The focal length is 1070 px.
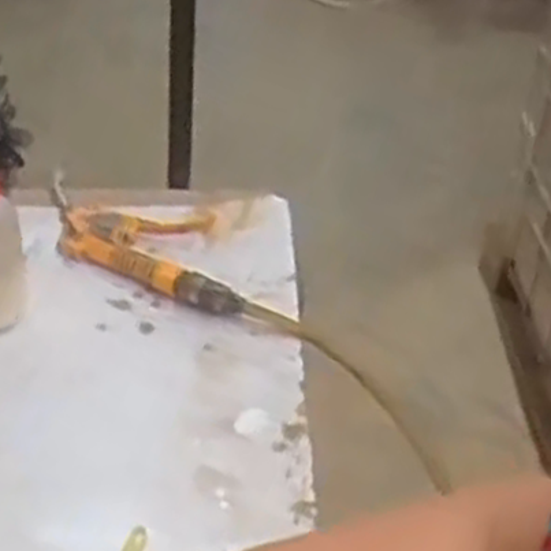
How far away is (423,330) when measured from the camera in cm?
193.6

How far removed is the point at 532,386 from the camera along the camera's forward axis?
166.9cm

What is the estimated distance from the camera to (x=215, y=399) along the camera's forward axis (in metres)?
0.743

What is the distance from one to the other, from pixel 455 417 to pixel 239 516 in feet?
3.444

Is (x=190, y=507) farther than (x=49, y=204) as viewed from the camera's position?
No

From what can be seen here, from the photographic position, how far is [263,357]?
771 millimetres

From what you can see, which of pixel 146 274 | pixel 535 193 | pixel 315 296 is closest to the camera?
pixel 146 274

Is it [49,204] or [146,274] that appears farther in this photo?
[49,204]

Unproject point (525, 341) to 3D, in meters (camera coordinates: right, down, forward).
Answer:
(0.380, 0.098, 1.686)

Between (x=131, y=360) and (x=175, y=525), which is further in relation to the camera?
(x=131, y=360)

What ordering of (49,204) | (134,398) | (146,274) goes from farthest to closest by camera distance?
(49,204)
(146,274)
(134,398)

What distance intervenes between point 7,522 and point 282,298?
0.277 meters

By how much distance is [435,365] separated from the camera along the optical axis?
1944 millimetres

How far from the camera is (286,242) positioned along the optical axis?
869 millimetres

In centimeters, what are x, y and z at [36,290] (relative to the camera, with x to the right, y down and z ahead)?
(-18.2, 1.2, 81.4)

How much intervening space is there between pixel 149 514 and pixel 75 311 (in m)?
0.194

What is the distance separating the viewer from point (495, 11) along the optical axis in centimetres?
261.0

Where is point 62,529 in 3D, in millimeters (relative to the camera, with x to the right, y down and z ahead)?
(-128, 151, 653)

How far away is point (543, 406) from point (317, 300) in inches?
17.27

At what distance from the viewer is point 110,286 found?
32.81 inches

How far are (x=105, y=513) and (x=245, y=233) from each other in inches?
11.61

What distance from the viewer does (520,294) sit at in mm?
1639

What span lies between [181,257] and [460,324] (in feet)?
3.760
